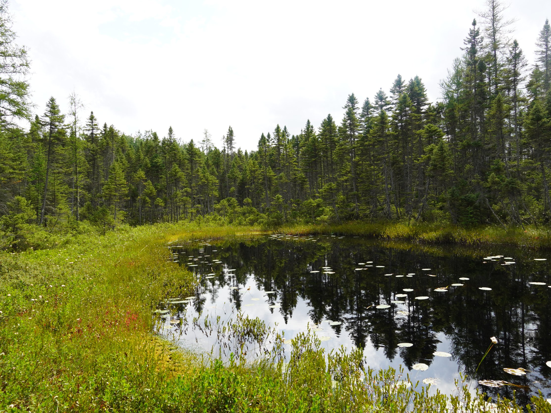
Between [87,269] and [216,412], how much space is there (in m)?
8.85

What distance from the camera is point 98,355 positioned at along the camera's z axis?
4.10m

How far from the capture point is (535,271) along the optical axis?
10013 millimetres

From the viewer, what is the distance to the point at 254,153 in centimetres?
7149

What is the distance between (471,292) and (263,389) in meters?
8.27

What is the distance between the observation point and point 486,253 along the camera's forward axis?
14.2 meters

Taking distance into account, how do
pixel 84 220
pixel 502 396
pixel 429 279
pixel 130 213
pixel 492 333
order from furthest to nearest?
pixel 130 213 → pixel 84 220 → pixel 429 279 → pixel 492 333 → pixel 502 396

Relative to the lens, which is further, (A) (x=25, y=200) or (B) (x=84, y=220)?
(B) (x=84, y=220)

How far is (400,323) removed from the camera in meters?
6.37

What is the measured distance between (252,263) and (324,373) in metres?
11.8

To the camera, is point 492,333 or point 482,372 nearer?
point 482,372

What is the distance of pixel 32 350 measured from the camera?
3.82 m

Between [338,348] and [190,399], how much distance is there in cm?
334

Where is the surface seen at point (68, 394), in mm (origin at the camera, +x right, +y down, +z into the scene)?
(-2379, 2169, 3031)

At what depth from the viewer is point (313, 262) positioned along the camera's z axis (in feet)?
47.6

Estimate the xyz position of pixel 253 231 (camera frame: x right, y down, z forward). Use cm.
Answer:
(-293, 332, 3446)

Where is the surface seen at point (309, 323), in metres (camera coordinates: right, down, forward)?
(0.93, 3.17, 6.83)

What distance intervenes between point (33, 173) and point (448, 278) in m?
44.8

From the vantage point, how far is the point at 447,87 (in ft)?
129

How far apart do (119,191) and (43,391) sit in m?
50.5

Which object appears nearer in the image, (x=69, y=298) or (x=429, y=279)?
(x=69, y=298)

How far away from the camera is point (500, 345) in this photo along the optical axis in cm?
506

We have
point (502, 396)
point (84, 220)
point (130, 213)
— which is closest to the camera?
point (502, 396)
